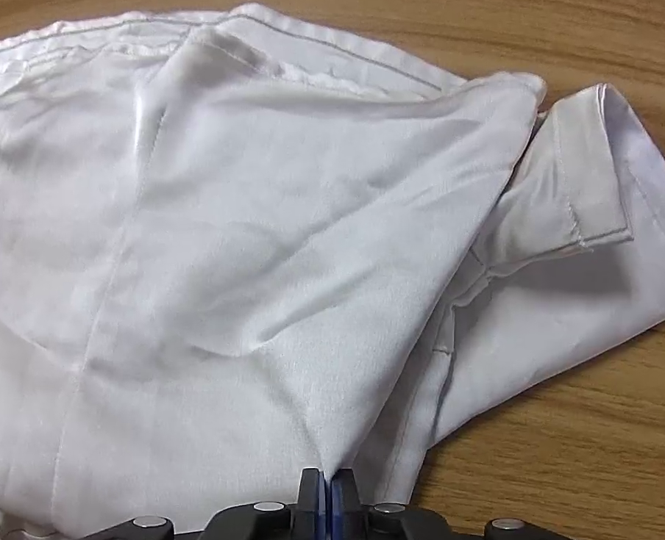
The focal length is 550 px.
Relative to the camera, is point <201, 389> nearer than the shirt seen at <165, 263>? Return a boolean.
true
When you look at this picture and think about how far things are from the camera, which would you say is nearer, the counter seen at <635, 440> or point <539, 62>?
counter seen at <635, 440>
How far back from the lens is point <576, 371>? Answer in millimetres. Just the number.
185
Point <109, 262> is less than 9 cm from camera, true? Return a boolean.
false
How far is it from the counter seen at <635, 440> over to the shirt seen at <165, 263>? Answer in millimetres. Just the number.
192
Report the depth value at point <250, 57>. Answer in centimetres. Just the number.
25.2
